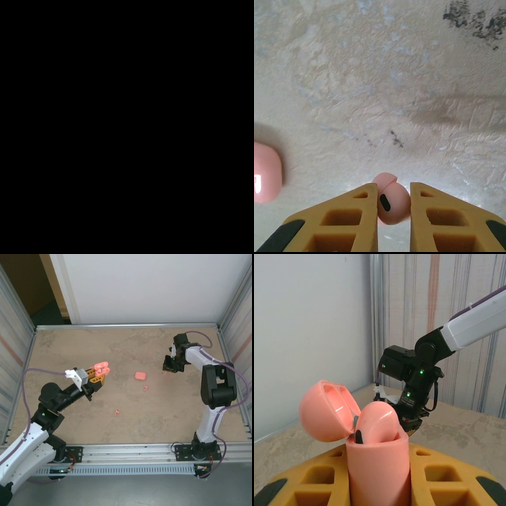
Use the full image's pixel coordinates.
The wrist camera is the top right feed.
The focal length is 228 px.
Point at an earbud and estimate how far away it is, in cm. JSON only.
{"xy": [395, 208], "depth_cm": 8.5}
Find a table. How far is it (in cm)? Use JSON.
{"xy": [453, 90], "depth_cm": 11.4}
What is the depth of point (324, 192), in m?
0.161
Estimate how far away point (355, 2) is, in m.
0.120
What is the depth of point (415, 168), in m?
0.132
